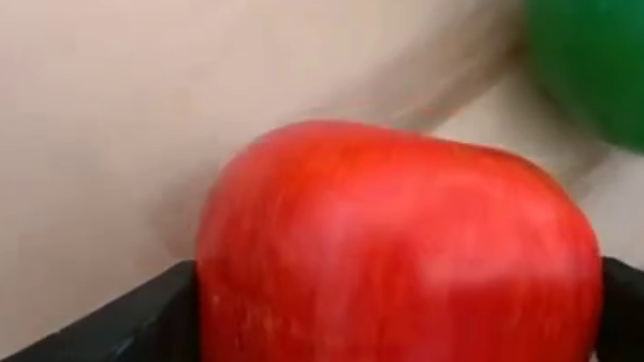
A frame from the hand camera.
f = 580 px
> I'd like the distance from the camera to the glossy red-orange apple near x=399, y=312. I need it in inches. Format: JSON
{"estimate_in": 3.1}
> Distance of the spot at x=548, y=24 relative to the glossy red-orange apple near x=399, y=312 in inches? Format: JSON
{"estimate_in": 4.3}
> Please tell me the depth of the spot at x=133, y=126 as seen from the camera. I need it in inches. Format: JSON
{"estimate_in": 5.4}
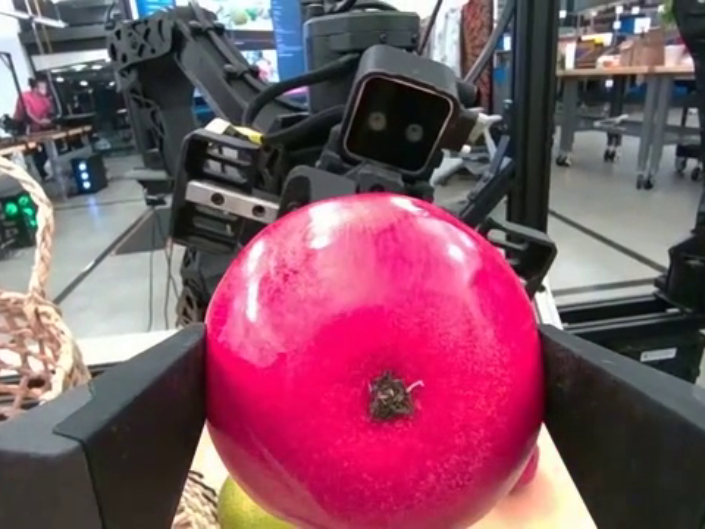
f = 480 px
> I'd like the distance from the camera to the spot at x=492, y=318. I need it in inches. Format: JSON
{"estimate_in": 3.6}
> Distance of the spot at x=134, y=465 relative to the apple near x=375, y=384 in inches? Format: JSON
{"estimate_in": 1.6}
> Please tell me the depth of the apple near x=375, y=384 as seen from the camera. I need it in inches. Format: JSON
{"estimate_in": 3.3}
